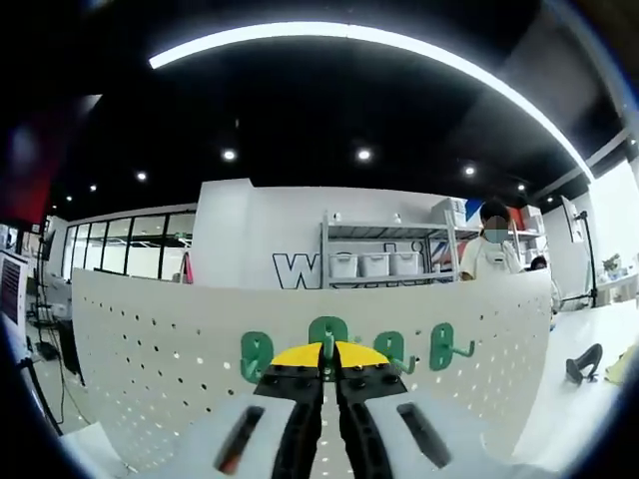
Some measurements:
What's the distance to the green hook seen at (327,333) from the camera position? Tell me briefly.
The distance between the lens and the green hook seen at (327,333) is 12 cm.
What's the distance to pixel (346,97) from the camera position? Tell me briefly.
The distance between the lens and pixel (346,97) is 181 cm.
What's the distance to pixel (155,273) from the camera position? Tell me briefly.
The distance between the lens and pixel (155,273) is 277 cm.
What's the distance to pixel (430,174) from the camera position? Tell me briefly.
The distance between the lens and pixel (430,174) is 284 cm.
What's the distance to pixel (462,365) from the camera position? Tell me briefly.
The distance between the lens and pixel (462,365) is 14 cm.
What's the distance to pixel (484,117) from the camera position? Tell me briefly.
The distance between the lens and pixel (484,117) is 169 cm.
